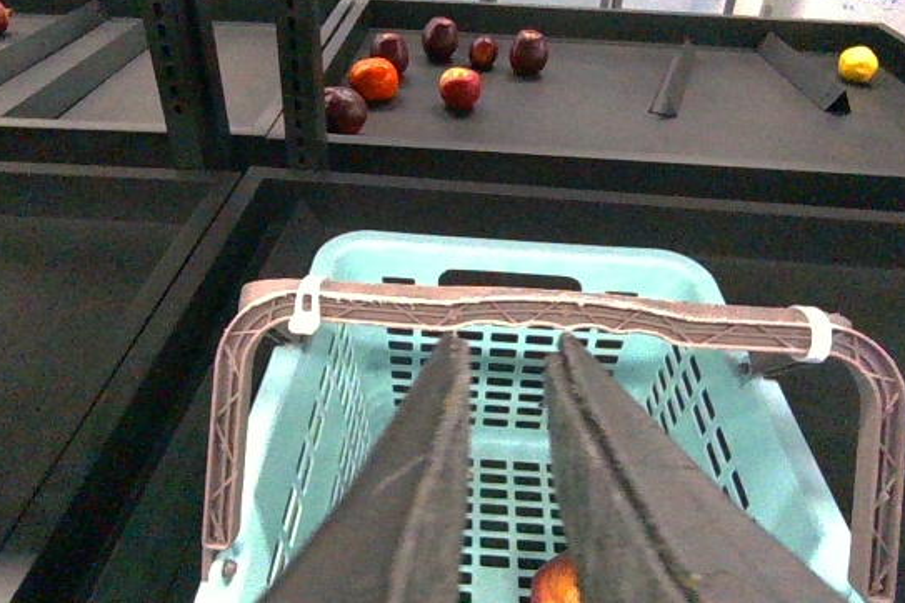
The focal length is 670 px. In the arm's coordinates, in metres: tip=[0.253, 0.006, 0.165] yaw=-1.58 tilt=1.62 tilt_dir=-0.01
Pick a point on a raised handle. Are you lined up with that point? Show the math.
Raised handle: at (612, 315)
Spot straight below the gripper: below the image
Offset right in the image: about 0.061 m
Offset up in the image: about 0.133 m
Image right, in the arm's axes = (cos(yaw), sin(yaw)) = (cos(-1.58), sin(-1.58)) = (-0.009, -1.000)
Image up, in the arm's axes = (-sin(yaw), cos(yaw)) = (1.000, -0.009)
Move = offset right * image right + offset up * image up = 0.061 * (-0.009, -1.000) + 0.133 * (1.000, -0.009) = (0.132, -0.062) m
New position = tip + move = (0.253, 0.006) + (0.132, -0.062) = (0.385, -0.056) m
Length of the move = sqrt(0.132^2 + (-0.062)^2) = 0.146 m
Lined up (within 0.02 m)? 0.146 >= 0.02, so no
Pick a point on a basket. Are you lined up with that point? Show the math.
Basket: at (495, 255)
Spot straight below the gripper: below the image
Offset right in the image: about 0.035 m
Offset up in the image: about 0.332 m
Image right, in the arm's axes = (cos(yaw), sin(yaw)) = (cos(-1.58), sin(-1.58)) = (-0.009, -1.000)
Image up, in the arm's axes = (-sin(yaw), cos(yaw)) = (1.000, -0.009)
Move = offset right * image right + offset up * image up = 0.035 * (-0.009, -1.000) + 0.332 * (1.000, -0.009) = (0.332, -0.038) m
New position = tip + move = (0.253, 0.006) + (0.332, -0.038) = (0.585, -0.032) m
Length of the move = sqrt(0.332^2 + (-0.038)^2) = 0.334 m
Lined up (within 0.02 m)? 0.334 >= 0.02, so no
